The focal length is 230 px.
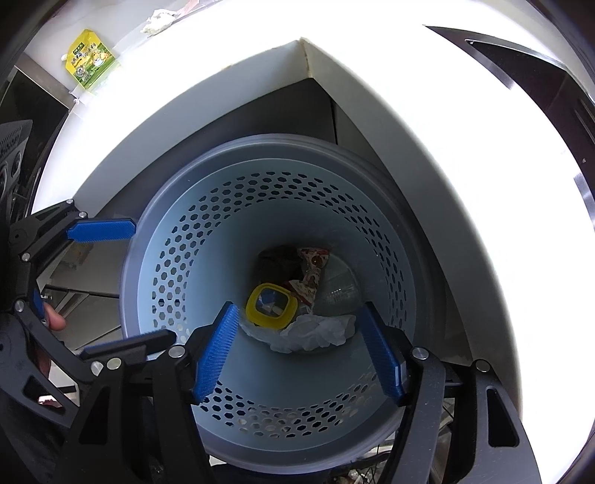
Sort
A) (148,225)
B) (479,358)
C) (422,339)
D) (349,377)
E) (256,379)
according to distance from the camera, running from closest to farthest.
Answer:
(479,358)
(422,339)
(148,225)
(349,377)
(256,379)

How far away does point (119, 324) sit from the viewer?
1.746 ft

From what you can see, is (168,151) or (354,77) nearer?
(354,77)

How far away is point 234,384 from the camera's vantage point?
226 mm

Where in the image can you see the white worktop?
(464, 130)

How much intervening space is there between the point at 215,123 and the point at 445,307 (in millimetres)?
199

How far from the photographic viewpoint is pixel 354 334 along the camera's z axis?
322mm

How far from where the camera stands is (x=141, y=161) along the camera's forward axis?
5.35 inches

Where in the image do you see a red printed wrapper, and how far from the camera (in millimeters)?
(312, 275), 352 millimeters

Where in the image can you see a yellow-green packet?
(90, 60)

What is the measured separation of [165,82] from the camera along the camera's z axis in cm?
11.4

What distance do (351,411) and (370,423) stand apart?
37mm

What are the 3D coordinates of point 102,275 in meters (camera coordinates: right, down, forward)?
(-0.318, 0.036, 0.268)

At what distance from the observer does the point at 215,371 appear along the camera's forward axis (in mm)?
81

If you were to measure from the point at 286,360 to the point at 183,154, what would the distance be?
29.4 centimetres

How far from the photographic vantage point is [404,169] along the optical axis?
87 mm

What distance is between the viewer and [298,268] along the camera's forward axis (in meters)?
0.363

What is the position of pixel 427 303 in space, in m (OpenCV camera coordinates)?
(0.072, 0.028, 0.112)

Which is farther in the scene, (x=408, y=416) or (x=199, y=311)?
(x=199, y=311)

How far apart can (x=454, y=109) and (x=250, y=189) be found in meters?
0.190
